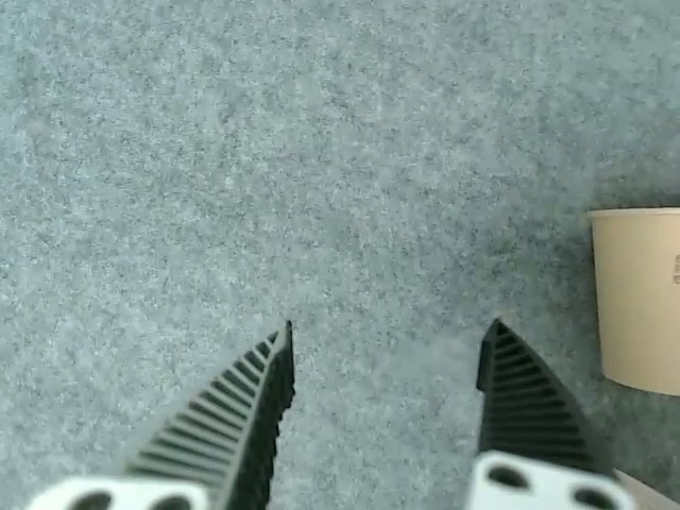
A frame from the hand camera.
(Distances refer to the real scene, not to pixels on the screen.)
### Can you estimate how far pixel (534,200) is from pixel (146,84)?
The actual distance between pixel (146,84) and pixel (534,200) is close to 22.7 cm.

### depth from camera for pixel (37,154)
From the viewpoint of this photo, pixel (37,154) is 27.5 cm away.

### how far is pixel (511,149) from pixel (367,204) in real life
Going straight from pixel (367,204) to pixel (511,149) covers 8.6 cm.

